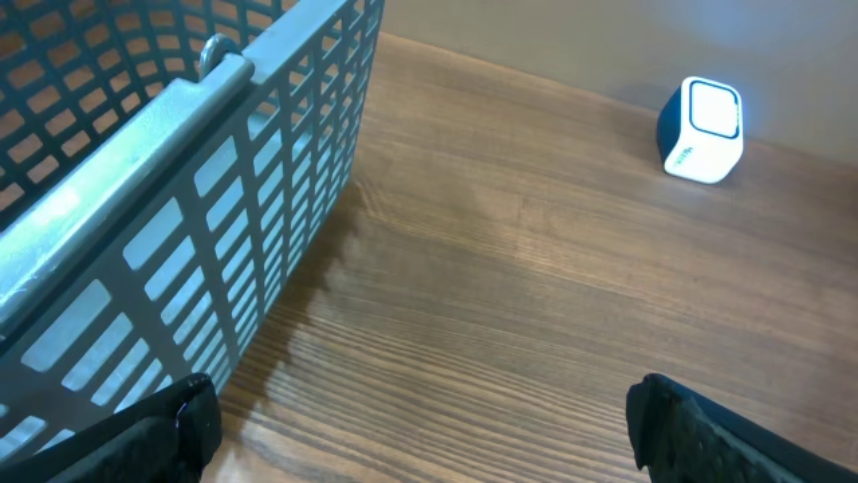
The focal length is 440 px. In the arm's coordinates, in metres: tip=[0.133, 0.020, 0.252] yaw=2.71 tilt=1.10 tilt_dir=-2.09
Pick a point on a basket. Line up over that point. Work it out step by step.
Basket: pixel (182, 101)
Where the gripper would land: below the picture
Offset right in the picture ≈ -0.079 m
Offset up in the picture ≈ 0.088 m
Picture right, in the arm's axes = (cos(yaw), sin(yaw)) = (cos(2.71), sin(2.71)) = (-0.908, 0.418)
Picture up, in the arm's axes = (-sin(yaw), cos(yaw)) = (-0.418, -0.908)
Move = offset right × picture right + offset up × picture up = -0.079 × (-0.908, 0.418) + 0.088 × (-0.418, -0.908) = (0.035, -0.113) m
Target = tip + move = (0.133, 0.020) + (0.035, -0.113) = (0.168, -0.093) m
Length of the move = √(0.035² + (-0.113)²) = 0.118 m
Lined up already (within 0.02 m)? 0.118 ≥ 0.02, so no
